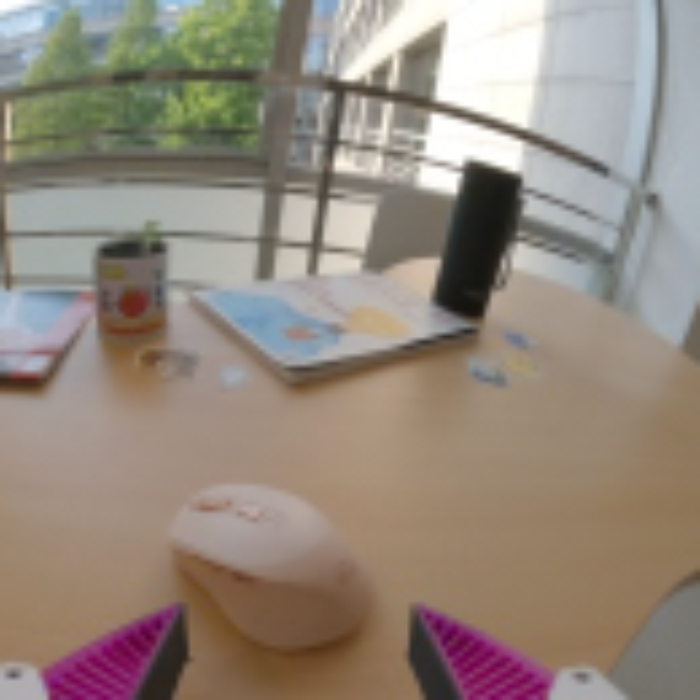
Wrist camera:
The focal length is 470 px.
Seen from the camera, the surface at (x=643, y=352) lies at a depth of 29.6 in.
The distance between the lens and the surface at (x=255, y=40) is 57.1 in.
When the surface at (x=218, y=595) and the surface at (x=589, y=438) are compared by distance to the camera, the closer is the surface at (x=218, y=595).
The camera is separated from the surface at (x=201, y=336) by 17.5 in.
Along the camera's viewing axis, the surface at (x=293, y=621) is 7.2 in out.
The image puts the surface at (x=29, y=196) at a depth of 60.2 in.
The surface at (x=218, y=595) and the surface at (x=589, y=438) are 15.1 in apart.
